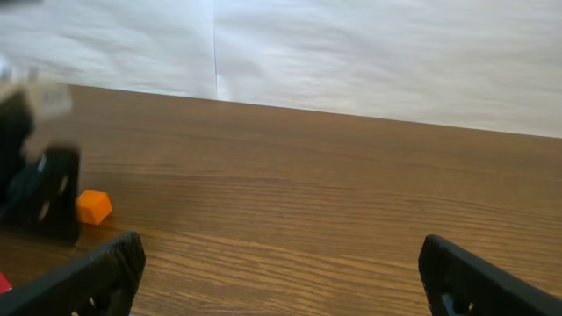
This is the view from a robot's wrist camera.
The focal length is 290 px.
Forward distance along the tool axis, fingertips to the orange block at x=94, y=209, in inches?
Looks like 5.9 inches.
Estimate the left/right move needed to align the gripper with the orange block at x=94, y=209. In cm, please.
It's 21.5 centimeters left.
